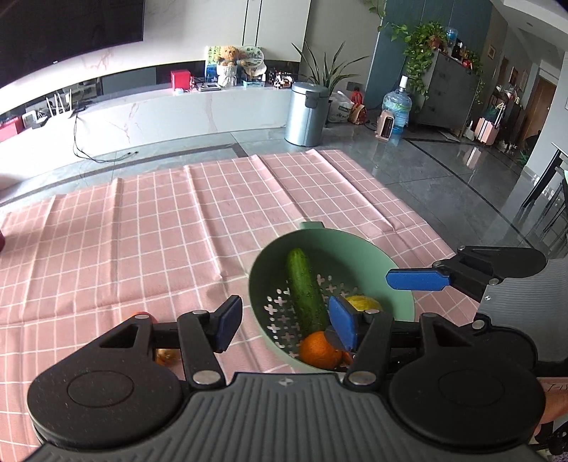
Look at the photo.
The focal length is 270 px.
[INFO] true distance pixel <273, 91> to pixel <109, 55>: 1.19 meters.
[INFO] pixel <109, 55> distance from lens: 1.11 meters.
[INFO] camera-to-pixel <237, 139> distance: 1.63 meters.
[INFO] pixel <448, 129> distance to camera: 2.83 meters.
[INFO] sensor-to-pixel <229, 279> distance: 0.37 meters.
